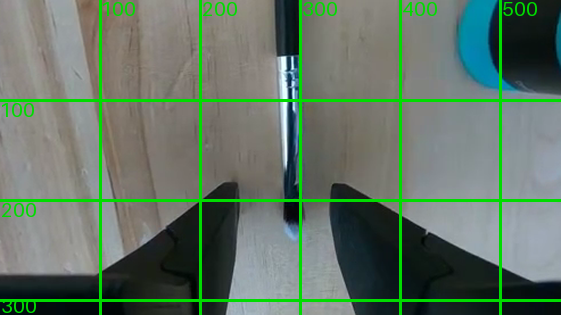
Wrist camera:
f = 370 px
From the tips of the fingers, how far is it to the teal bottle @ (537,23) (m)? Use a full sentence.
The teal bottle @ (537,23) sits 0.076 metres from the gripper's fingertips.

